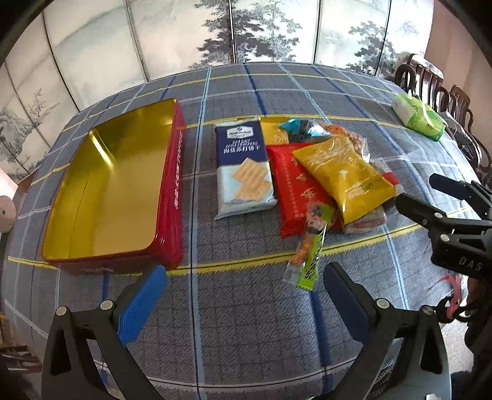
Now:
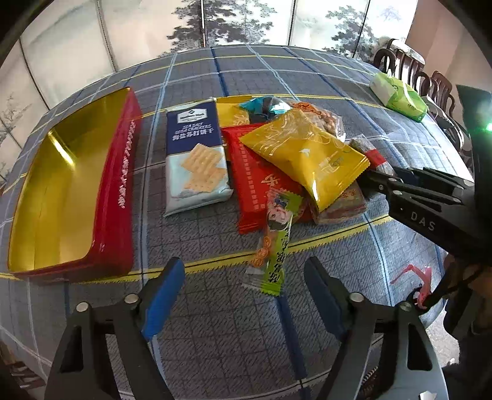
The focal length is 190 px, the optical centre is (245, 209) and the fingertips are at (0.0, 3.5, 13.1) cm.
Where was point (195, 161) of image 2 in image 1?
[245, 173]
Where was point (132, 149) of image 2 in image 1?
[181, 157]
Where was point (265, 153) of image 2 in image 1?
[311, 169]
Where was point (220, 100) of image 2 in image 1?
[262, 119]
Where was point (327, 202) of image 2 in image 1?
[355, 216]
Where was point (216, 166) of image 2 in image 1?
[263, 179]
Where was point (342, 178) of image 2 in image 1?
[371, 200]
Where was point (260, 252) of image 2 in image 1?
[300, 253]
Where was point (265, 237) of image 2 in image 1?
[303, 240]
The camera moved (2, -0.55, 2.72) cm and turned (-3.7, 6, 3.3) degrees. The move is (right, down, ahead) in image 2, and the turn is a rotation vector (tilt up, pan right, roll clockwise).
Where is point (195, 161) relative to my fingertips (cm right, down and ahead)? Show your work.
Same point in image 1: (245, 173)
Lens distortion: too large to triangulate
Estimated depth ≈ 15.1 cm
Right of the camera ≈ -4.1 cm
Down from the camera ≈ -4.0 cm
Offset = (right, down, depth) - fingertips = (-4.1, -4.0, 15.1) - (0.0, 3.5, 13.1) = (-4.1, -7.5, 2.0) cm
Would closing now pinch that exact spot? no
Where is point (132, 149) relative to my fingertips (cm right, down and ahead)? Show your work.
Same point in image 1: (181, 157)
Lens distortion: too large to triangulate
Estimated depth ≈ 17.4 cm
Right of the camera ≈ -12.3 cm
Down from the camera ≈ -6.5 cm
Offset = (right, down, depth) - fingertips = (-12.3, -6.5, 17.4) - (0.0, 3.5, 13.1) = (-12.3, -10.0, 4.3) cm
Would closing now pinch that exact spot? no
